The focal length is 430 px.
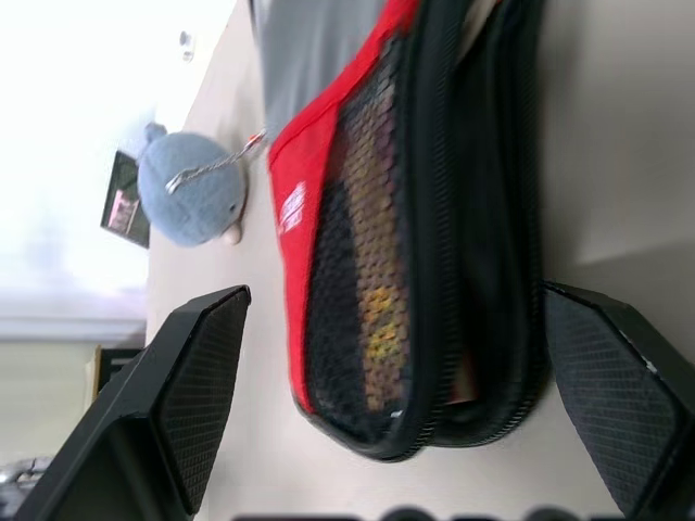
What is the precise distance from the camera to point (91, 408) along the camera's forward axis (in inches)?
2.42

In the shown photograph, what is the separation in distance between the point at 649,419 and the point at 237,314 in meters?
0.076

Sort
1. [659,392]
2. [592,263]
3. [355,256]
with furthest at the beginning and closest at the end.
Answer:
[355,256] → [592,263] → [659,392]

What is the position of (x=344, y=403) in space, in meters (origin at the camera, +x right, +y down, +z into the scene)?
(0.001, 0.044, 0.131)

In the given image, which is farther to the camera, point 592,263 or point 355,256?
point 355,256

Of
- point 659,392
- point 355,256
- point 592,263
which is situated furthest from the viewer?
point 355,256

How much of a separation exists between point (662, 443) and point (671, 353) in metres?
0.014

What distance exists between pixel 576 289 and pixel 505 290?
0.051 ft

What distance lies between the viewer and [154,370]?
2.53 inches

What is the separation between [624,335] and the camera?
0.070 meters

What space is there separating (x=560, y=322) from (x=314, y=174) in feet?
0.328

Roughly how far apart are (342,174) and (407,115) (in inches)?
1.51

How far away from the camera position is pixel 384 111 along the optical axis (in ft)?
0.379

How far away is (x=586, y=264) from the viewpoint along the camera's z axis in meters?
0.096

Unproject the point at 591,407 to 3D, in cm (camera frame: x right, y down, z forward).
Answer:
(4.6, 2.7, 7.9)

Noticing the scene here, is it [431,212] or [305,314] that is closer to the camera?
[431,212]

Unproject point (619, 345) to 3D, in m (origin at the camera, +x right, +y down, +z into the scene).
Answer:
(0.046, 0.014, 0.070)

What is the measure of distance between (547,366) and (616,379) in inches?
1.18

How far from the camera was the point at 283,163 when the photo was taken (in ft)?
0.602

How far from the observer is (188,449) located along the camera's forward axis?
6.7cm

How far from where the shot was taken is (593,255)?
0.096m

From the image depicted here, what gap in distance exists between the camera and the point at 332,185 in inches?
5.80

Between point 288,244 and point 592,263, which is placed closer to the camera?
point 592,263
